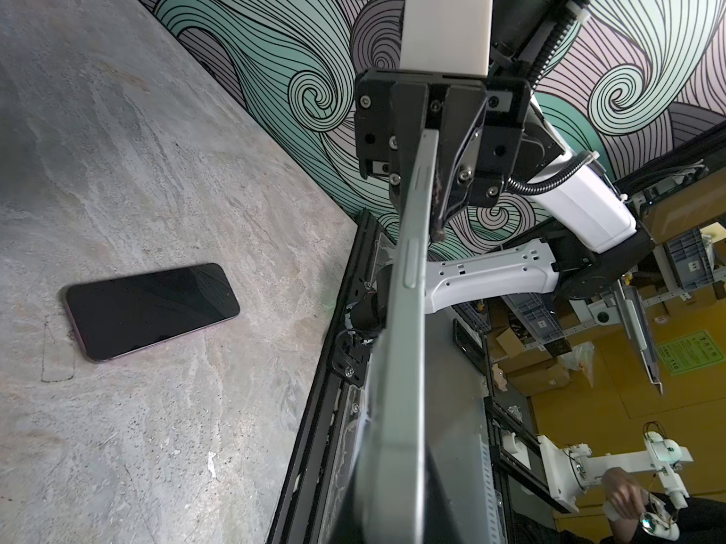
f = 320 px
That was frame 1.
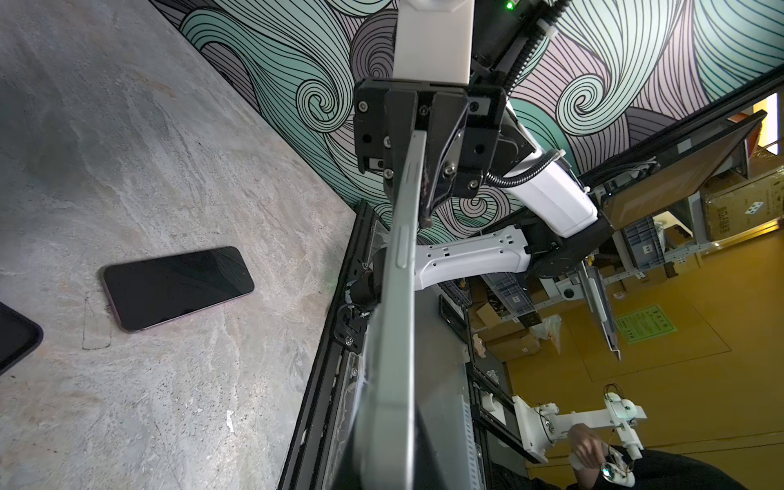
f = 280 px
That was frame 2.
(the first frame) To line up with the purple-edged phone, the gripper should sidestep left.
